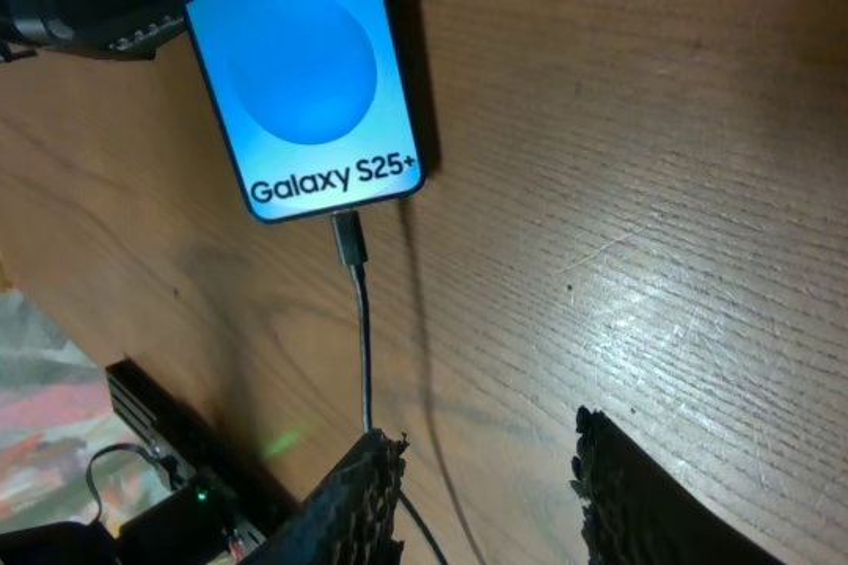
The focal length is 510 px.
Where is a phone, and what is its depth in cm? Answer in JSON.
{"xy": [297, 55], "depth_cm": 18.7}
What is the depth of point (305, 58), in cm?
18.7
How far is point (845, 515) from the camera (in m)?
0.16
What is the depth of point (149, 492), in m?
1.07
